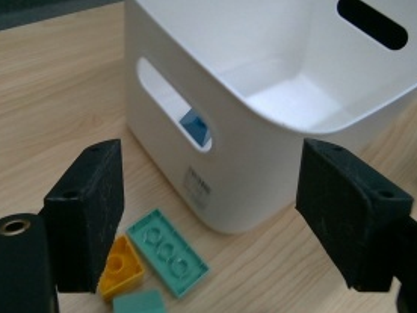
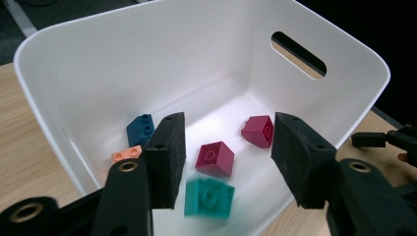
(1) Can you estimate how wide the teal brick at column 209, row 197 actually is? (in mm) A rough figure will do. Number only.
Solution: 51
